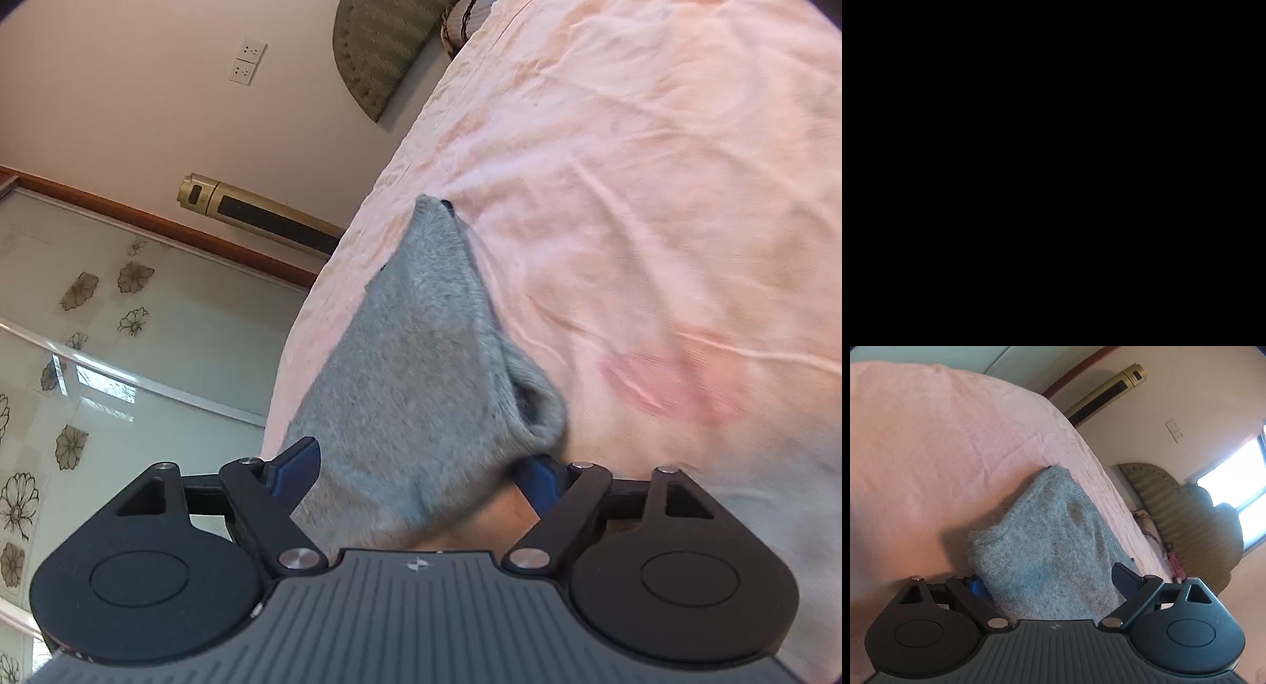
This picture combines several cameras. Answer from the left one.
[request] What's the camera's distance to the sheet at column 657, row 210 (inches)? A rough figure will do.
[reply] About 5 in.
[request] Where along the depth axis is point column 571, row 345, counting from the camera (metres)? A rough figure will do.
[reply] About 0.15 m.
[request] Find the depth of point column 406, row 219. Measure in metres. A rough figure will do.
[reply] About 0.40 m.
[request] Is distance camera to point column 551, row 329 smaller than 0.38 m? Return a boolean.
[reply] True
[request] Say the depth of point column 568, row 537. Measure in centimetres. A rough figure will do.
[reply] About 6 cm.
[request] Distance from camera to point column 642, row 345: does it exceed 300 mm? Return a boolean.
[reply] False
